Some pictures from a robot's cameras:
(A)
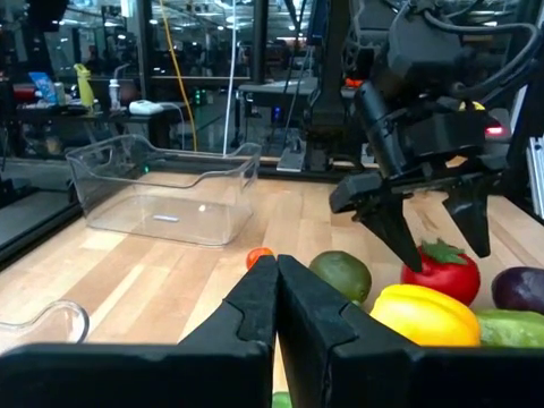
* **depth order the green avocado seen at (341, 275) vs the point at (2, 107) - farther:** point at (2, 107)
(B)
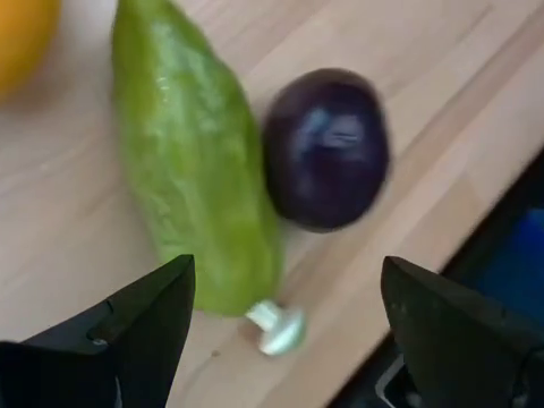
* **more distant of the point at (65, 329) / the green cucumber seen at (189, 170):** green cucumber seen at (189, 170)
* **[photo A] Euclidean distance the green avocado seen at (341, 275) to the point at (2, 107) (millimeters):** 2456
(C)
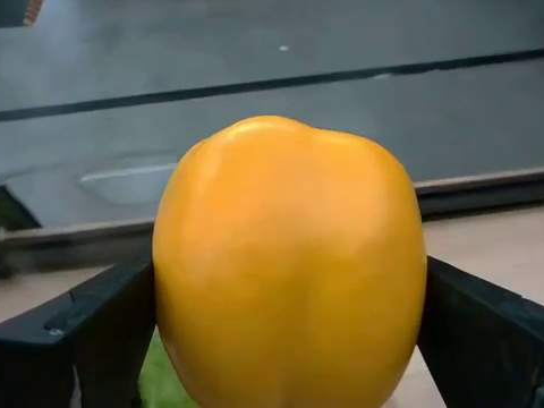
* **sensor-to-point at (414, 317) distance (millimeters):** 86
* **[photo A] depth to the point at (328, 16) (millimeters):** 641
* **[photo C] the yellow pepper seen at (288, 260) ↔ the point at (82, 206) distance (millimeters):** 255
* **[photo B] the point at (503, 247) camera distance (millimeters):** 301
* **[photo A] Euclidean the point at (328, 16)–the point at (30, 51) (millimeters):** 3112
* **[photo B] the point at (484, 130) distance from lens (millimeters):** 269
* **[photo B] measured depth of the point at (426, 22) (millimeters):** 225
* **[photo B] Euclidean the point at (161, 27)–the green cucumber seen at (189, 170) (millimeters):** 47
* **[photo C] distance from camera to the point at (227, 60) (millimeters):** 1844
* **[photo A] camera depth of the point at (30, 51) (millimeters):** 2801
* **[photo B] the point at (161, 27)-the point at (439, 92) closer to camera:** point at (161, 27)
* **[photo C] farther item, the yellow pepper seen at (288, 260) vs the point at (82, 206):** point at (82, 206)
